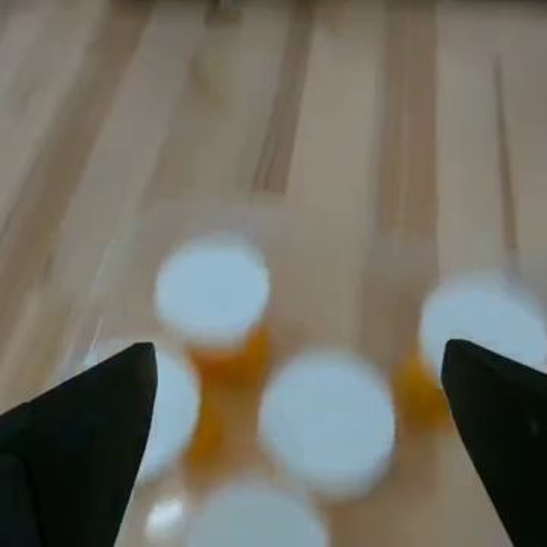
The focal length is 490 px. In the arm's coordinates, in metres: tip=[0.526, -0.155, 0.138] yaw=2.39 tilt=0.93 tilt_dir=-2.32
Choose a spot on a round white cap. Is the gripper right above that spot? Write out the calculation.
Round white cap: at (249, 517)
Where the gripper would land: (293, 438)
Gap right in the picture ≈ -0.014 m
Gap up in the picture ≈ -0.023 m
Picture right, in the arm's axes = (cos(yaw), sin(yaw)) = (cos(2.39), sin(2.39)) = (-0.731, 0.683)
Picture up, in the arm's axes = (-sin(yaw), cos(yaw)) = (-0.683, -0.731)
Move = gap right × picture right + gap up × picture up = -0.014 × (-0.731, 0.683) + (-0.023) × (-0.683, -0.731) = (0.026, 0.007) m
New position = tip + move = (0.526, -0.155) + (0.026, 0.007) = (0.552, -0.148) m
Distance to move = √(0.026² + 0.007²) = 0.027 m
Lined up (within 0.02 m)? 0.027 ≥ 0.02, so no
